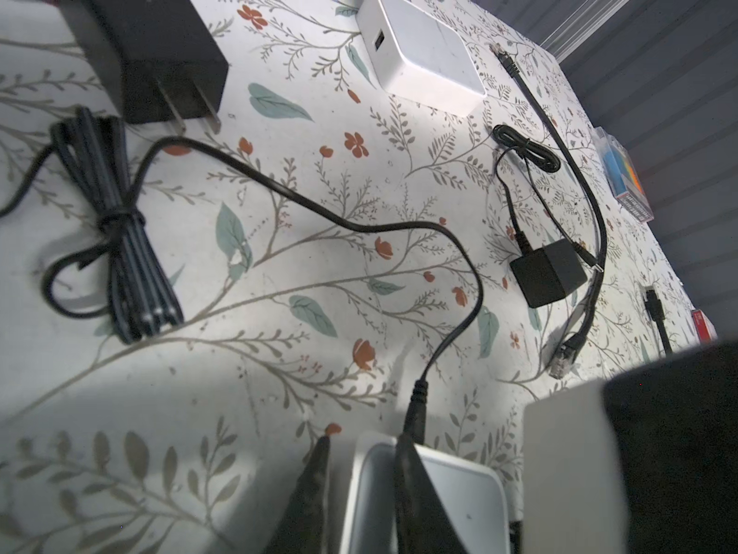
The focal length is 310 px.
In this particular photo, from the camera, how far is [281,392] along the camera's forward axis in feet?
0.350

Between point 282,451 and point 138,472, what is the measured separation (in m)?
0.039

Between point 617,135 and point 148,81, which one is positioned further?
point 617,135

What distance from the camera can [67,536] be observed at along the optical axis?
0.069m

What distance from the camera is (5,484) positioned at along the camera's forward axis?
6.7 centimetres

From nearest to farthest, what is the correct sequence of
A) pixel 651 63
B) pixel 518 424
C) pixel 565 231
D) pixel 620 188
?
pixel 518 424
pixel 565 231
pixel 620 188
pixel 651 63

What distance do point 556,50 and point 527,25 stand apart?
0.344 feet

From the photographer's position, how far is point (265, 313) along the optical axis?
0.371 feet

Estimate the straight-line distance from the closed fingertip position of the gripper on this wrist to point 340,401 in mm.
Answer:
26

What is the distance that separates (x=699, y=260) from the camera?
537 millimetres

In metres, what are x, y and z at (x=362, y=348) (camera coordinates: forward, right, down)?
(0.132, -0.003, 0.028)

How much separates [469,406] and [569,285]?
0.115 meters

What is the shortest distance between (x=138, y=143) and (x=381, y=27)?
0.570 ft

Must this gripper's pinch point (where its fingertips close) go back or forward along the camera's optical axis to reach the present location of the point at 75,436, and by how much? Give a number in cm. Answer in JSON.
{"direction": "back", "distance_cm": 1.9}

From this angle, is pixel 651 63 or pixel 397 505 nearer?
pixel 397 505

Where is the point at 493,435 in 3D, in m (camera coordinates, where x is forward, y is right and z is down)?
(0.158, 0.062, 0.075)

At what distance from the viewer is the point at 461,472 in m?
0.107

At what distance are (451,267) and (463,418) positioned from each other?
0.078 metres

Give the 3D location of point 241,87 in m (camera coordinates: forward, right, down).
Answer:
(0.143, -0.060, -0.082)

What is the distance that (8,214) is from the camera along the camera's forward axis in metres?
0.082

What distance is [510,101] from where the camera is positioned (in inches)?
14.19

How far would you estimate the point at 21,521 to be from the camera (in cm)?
6.6

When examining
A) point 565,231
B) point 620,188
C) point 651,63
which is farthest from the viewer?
point 651,63

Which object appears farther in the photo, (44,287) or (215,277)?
(215,277)

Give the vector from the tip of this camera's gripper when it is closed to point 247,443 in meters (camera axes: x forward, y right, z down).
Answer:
(0.002, -0.035, -0.002)

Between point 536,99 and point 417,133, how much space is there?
287 millimetres

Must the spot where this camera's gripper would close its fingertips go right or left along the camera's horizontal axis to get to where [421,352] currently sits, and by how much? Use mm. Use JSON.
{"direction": "right", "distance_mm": 27}
